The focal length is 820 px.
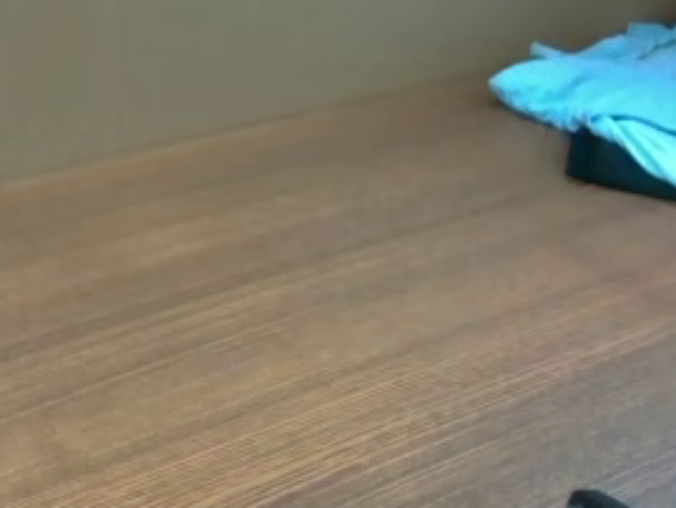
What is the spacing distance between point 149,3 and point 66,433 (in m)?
0.36

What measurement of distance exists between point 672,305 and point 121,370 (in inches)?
11.75

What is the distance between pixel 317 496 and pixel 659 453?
0.15m

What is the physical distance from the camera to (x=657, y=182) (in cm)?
60.9

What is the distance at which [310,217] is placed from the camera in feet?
1.84

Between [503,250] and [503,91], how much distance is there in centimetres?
27.2

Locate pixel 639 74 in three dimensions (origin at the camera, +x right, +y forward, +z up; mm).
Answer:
(254, 769, 156)

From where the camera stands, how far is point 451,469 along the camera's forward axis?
361mm

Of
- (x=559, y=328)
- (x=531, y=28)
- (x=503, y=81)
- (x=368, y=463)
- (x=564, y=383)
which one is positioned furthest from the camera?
(x=531, y=28)

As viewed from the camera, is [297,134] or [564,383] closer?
[564,383]

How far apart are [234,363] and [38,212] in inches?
8.77

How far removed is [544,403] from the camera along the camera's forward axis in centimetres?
40.5

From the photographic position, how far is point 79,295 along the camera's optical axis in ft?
1.51

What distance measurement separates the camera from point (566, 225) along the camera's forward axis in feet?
1.85

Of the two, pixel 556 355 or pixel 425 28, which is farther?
pixel 425 28

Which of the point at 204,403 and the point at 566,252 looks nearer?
the point at 204,403

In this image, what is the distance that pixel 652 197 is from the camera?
609mm

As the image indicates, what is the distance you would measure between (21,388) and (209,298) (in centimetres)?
12.3

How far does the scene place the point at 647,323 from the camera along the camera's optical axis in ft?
1.54

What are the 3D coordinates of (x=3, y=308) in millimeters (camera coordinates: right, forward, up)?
(-192, 445, -32)

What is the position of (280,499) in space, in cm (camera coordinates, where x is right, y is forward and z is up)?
(-2.4, 33.7, -10.0)

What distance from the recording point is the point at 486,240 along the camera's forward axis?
0.54 metres

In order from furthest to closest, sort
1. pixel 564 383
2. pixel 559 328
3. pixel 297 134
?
pixel 297 134, pixel 559 328, pixel 564 383
